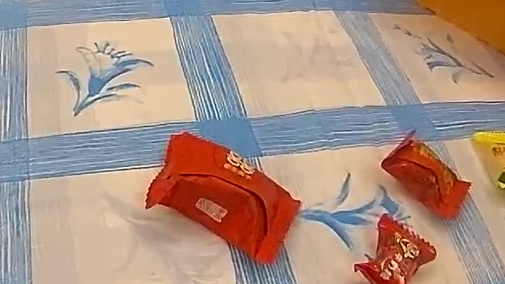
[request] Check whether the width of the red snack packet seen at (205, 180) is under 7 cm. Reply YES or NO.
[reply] YES
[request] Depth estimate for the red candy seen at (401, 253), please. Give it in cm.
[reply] Approximately 24.9 cm
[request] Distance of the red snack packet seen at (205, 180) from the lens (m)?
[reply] Approximately 0.254 m
